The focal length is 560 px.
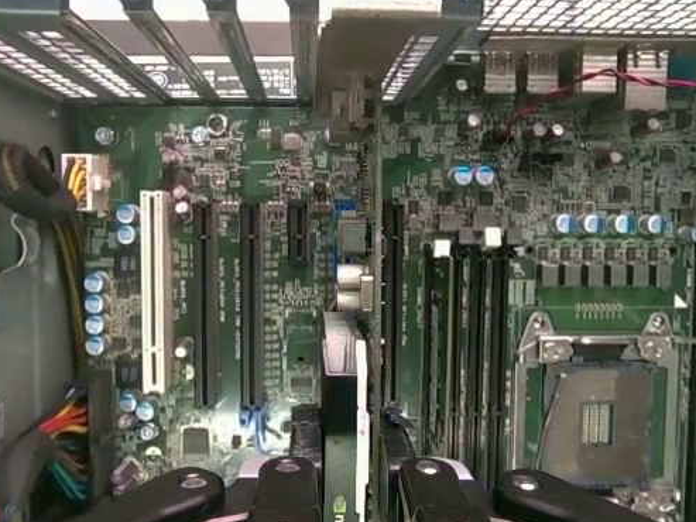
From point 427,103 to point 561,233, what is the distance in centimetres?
8.3

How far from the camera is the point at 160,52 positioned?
0.169 metres

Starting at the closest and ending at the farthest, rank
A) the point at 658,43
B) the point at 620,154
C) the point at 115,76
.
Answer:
the point at 115,76, the point at 658,43, the point at 620,154

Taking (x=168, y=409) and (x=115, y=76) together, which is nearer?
(x=115, y=76)

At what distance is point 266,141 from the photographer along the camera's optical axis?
0.795 feet

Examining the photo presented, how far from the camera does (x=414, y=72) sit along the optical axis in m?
0.188

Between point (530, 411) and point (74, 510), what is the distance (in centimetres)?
19.8

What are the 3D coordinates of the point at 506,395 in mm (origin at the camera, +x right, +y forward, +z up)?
(71, 256, -61)

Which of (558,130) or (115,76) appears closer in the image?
(115,76)

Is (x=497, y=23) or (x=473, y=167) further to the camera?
(x=473, y=167)

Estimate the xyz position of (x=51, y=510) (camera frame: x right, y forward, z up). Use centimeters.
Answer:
(-11.1, 20.3, -9.4)

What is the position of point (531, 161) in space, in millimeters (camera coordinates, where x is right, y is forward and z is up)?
(79, 241, 43)

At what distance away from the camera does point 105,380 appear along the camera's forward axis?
23.5 centimetres

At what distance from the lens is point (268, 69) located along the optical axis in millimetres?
193

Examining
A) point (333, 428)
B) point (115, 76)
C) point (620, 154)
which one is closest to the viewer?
point (333, 428)

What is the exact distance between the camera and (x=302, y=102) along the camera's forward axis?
239 mm

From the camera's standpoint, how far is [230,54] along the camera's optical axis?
17.3 centimetres

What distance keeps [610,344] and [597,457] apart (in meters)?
0.053

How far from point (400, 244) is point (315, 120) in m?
0.066

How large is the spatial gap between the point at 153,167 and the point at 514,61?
0.524 feet

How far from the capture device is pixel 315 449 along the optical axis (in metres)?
0.126

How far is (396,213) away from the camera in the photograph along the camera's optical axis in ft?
0.792

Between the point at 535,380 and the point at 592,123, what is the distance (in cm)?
11.8
